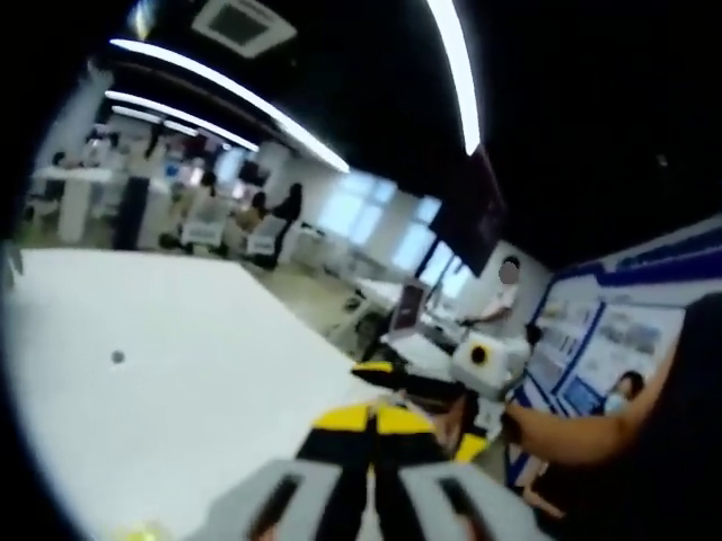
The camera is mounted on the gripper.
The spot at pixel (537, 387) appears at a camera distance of 2008 mm.
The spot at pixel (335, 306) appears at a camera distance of 3458 mm.
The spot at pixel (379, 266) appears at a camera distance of 4499 mm.
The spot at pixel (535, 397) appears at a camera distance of 1915 mm.
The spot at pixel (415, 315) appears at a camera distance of 995 mm.
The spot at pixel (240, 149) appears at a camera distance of 4168 mm.
